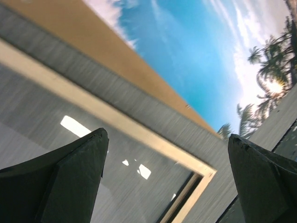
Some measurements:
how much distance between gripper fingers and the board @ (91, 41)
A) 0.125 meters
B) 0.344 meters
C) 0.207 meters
A
